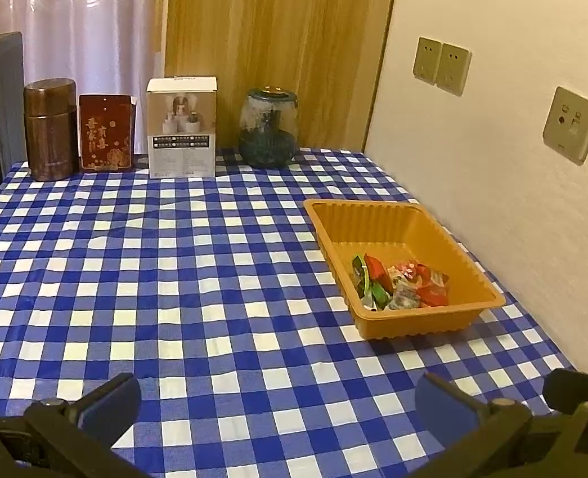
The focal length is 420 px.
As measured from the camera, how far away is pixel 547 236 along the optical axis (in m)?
0.547

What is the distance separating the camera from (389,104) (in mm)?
951

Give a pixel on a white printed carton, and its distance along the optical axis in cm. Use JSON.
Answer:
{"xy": [182, 127], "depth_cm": 76.1}

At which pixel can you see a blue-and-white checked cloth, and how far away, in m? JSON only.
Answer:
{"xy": [177, 279], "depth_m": 0.551}

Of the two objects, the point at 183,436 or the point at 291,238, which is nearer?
the point at 183,436

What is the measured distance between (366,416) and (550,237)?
389mm

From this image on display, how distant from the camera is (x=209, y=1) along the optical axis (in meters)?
0.766

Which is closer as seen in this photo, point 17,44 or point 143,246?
point 143,246

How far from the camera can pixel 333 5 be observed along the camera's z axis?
2.772 ft

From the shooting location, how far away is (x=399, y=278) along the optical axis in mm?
589

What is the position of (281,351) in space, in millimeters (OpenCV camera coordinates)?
(-14, 126, 462)

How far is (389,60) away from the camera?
928 millimetres

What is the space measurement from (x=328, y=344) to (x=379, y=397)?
0.303 ft

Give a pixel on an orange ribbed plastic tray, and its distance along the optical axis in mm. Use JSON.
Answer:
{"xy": [380, 223], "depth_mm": 683}

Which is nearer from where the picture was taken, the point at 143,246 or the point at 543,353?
the point at 543,353

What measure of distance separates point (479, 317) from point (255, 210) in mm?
415

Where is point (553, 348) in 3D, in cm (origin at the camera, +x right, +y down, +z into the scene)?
(38.3, 15.1, 51.5)

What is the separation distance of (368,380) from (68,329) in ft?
1.156

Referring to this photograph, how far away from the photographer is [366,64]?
94.9 centimetres

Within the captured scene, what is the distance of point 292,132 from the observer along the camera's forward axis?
89.0cm

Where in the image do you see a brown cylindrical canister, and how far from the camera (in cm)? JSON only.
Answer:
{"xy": [49, 130], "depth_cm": 69.5}
